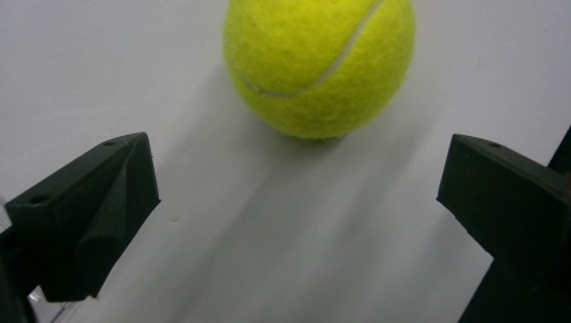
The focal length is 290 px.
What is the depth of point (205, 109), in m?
0.140
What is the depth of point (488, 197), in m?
0.074
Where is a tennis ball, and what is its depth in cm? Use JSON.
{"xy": [318, 53], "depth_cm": 7.9}
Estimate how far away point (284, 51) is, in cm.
8.0
